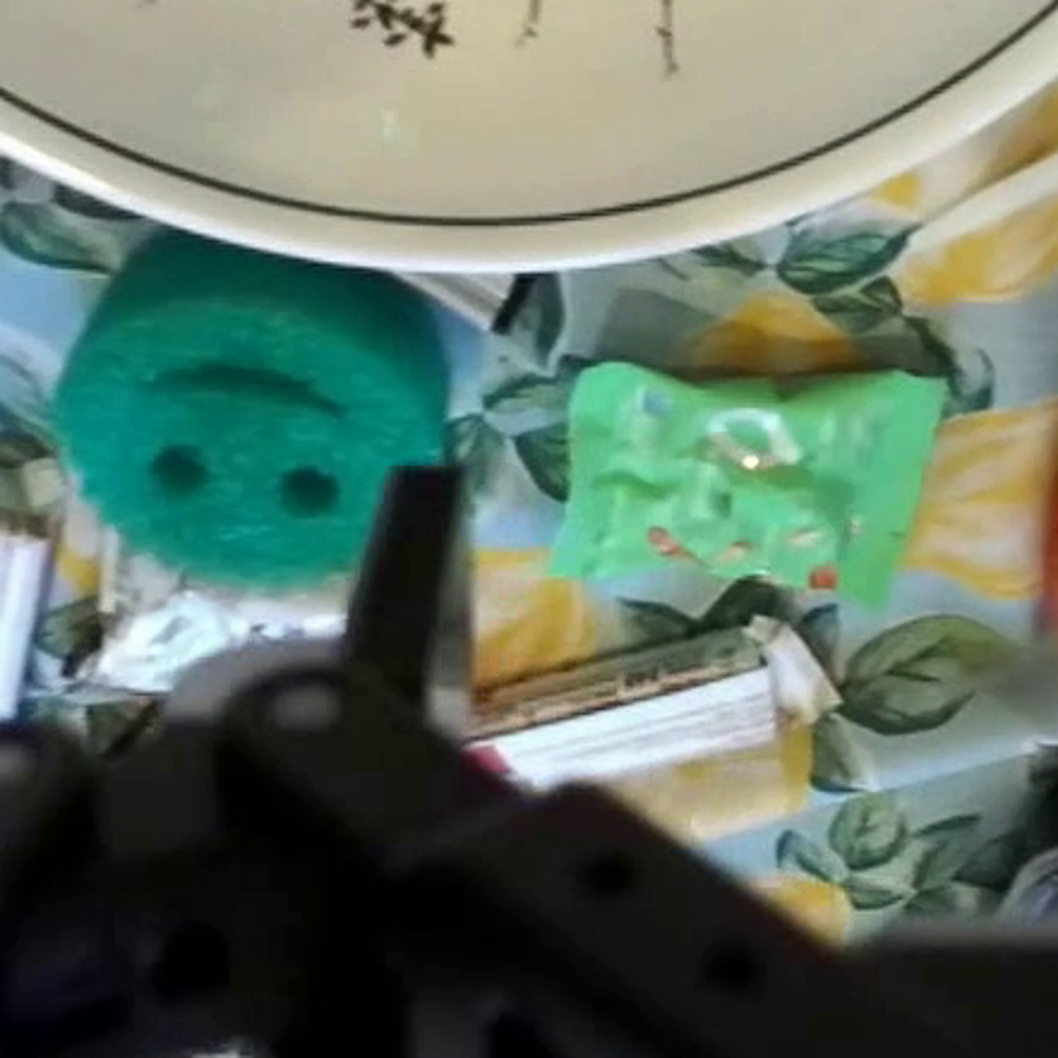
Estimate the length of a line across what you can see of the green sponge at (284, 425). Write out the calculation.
Actual size ~ 9.4 cm
Edge pixels: (58, 379), (437, 456)
Size in pixels = sqrt((437 - 58)**2 + (456 - 379)**2) = 387 px
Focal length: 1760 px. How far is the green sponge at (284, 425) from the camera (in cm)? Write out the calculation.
Depth = focal length * actual size / size in pixels = 1760 * 9.4 / 387 = 42.7 cm
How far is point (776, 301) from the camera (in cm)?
45.4
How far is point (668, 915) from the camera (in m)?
0.088
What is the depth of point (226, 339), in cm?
41.9
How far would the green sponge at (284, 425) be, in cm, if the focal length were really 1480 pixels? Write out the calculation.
Depth = focal length * actual size / size in pixels = 1480 * 9.4 / 387 = 35.9 cm
